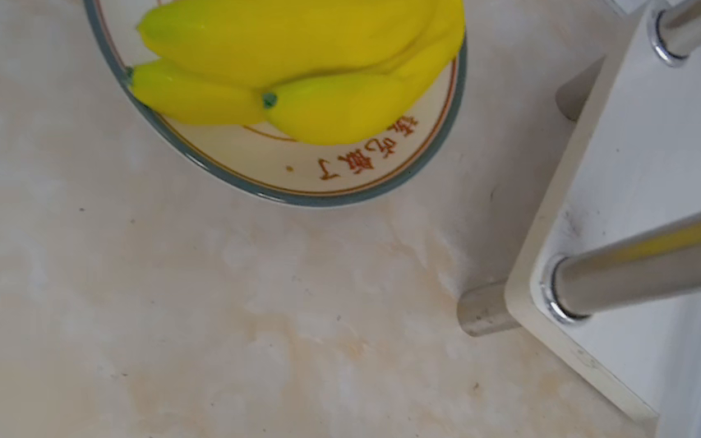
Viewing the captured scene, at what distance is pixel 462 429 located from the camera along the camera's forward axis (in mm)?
286

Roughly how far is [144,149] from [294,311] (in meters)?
0.10

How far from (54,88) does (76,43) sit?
2.4cm

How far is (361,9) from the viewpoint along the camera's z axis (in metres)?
0.23

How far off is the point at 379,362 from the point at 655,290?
0.12m

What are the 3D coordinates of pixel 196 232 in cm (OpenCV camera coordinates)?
(-7.1, 0.7, 25.0)

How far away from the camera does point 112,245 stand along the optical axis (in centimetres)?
23.0

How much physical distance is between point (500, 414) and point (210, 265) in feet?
0.56

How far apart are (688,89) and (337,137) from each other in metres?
0.20

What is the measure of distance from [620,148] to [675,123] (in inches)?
1.72

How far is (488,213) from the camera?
0.33m

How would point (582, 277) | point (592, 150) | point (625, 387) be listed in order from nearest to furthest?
point (582, 277), point (625, 387), point (592, 150)

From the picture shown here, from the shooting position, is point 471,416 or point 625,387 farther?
point 471,416

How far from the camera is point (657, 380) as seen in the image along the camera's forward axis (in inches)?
10.59

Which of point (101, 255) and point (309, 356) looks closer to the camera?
point (101, 255)

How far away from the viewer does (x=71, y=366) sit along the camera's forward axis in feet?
0.68

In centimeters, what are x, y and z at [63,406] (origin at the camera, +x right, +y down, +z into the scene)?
(-11.6, 7.1, 20.3)

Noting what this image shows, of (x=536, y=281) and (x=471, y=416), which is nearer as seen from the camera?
(x=536, y=281)

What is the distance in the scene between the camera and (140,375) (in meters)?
0.22

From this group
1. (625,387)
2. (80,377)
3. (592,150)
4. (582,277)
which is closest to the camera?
(80,377)

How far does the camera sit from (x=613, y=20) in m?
0.43

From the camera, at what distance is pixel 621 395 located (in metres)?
0.27

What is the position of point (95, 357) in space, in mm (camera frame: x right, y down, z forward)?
(-107, 55, 214)
